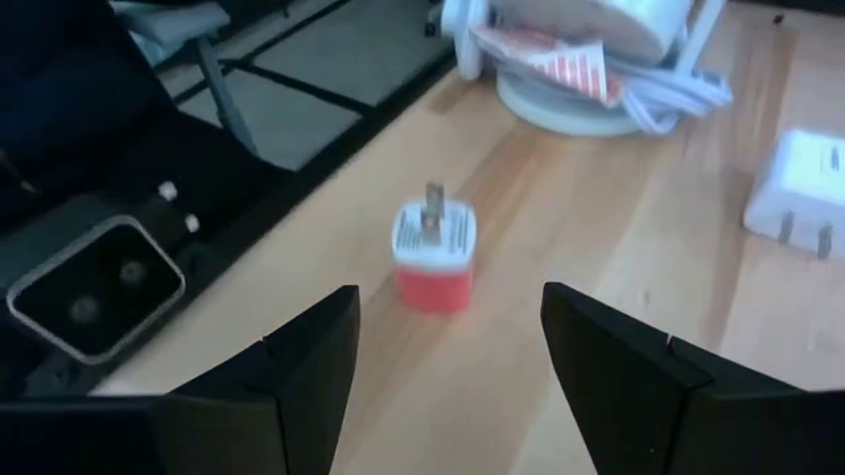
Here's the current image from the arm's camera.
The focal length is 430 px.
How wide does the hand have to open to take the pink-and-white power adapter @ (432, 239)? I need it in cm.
2.9 cm.
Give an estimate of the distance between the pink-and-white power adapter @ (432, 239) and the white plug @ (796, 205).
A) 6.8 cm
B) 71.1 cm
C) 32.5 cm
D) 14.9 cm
D)
